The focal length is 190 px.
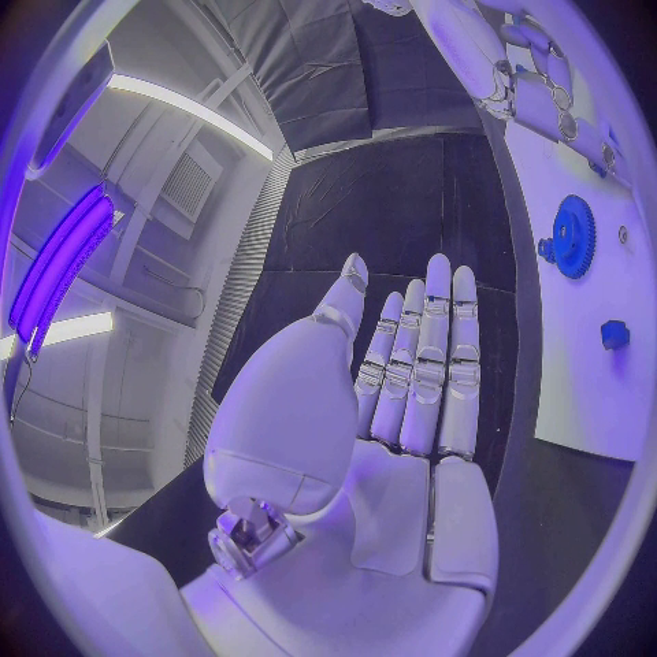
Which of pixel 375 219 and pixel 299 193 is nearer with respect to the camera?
pixel 375 219

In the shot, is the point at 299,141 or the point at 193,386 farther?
the point at 193,386

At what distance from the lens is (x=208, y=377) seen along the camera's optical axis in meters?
1.264

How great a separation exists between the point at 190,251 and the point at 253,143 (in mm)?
1179

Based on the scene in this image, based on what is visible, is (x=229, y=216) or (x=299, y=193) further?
(x=229, y=216)

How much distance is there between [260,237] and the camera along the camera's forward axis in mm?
1307

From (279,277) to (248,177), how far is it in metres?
1.537

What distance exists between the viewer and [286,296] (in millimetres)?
1002

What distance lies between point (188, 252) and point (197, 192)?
1.862 feet

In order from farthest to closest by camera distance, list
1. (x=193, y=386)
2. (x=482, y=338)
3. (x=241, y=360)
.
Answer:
(x=193, y=386) > (x=241, y=360) > (x=482, y=338)

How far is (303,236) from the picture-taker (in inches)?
41.45

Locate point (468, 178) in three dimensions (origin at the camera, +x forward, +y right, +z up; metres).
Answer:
(0.609, 0.630, 0.551)

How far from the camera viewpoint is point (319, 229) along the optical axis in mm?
994

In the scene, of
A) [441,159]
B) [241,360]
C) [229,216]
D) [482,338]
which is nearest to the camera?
[482,338]

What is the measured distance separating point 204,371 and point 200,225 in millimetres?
1417

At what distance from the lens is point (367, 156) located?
0.936 m

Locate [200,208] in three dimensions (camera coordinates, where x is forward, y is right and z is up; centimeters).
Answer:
(169.3, -152.4, 112.6)

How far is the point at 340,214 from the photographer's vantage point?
0.942 m

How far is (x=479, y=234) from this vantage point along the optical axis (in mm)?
565

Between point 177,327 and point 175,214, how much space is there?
0.967m

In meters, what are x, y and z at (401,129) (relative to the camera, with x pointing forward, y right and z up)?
(0.849, 0.435, 0.985)

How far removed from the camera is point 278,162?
1489 mm

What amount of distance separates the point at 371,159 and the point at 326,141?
38.0 centimetres
